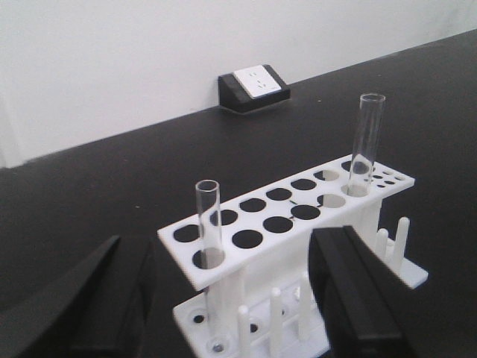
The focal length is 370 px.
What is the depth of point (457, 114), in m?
0.71
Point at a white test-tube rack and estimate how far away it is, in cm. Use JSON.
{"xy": [261, 258], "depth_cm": 26.3}
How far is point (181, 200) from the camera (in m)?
0.50
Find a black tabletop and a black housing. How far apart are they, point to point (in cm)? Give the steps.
Black tabletop: at (112, 186), depth ≈ 54.9 cm
Black housing: at (245, 102), depth ≈ 78.6 cm
Offset across the image ≈ 26.5 cm
Depth offset = 78.6 - 54.9 = 23.7 cm
Straight-line distance = sqrt(offset across the image^2 + depth offset^2) = sqrt(26.5^2 + 23.7^2) = 35.6 cm
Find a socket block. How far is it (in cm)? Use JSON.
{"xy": [253, 85], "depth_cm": 81.7}
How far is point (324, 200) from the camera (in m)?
0.32
